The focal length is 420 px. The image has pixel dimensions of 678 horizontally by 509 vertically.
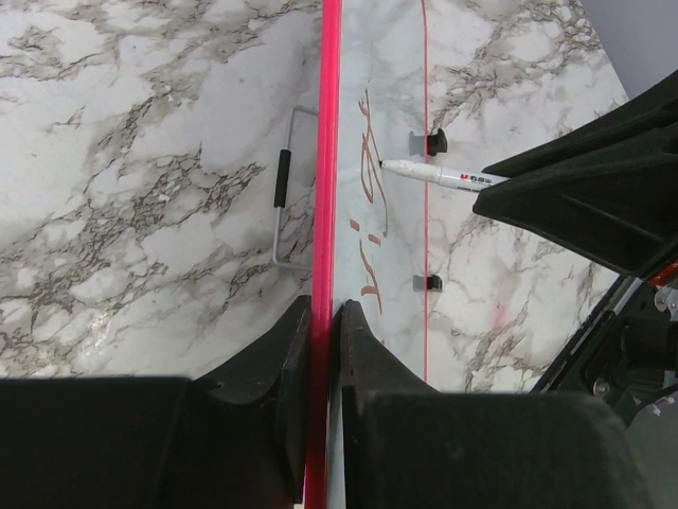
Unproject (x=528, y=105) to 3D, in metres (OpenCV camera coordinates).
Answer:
(0.240, -0.198, 0.530)

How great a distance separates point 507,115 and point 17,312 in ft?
1.760

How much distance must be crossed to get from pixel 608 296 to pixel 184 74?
1.896ft

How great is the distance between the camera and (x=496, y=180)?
0.653 ft

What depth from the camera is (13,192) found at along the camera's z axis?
0.298 meters

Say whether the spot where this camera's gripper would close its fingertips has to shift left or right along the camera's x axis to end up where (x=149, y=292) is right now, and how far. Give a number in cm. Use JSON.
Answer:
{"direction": "left", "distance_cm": 14.6}

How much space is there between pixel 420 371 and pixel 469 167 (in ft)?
0.784

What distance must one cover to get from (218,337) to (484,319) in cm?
29.0

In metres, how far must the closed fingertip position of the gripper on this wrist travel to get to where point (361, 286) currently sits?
0.026

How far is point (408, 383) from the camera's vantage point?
79 mm

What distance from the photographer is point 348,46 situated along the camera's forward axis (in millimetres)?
159

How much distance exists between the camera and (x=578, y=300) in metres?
0.534

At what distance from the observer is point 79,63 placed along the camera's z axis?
323mm

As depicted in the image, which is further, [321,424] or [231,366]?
[321,424]

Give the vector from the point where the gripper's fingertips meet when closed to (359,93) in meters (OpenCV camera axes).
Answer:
(0.014, -0.088, 0.025)

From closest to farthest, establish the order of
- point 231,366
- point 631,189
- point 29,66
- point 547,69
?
point 231,366
point 631,189
point 29,66
point 547,69

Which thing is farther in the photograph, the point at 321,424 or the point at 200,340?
the point at 200,340

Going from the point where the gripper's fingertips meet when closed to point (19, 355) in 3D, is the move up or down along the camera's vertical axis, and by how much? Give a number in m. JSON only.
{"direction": "down", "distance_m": 0.049}

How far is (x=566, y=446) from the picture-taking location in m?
0.032

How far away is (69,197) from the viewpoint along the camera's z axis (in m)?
0.312

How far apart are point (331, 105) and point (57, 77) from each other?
296 millimetres

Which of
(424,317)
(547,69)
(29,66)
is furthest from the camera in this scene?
(547,69)

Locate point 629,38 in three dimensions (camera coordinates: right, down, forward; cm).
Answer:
(42.3, -32.4, 60.4)

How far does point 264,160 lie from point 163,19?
14.4cm

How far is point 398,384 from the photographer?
7.8 centimetres

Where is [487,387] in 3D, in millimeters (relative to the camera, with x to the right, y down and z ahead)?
(162, 142, 459)

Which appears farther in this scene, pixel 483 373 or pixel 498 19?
pixel 498 19
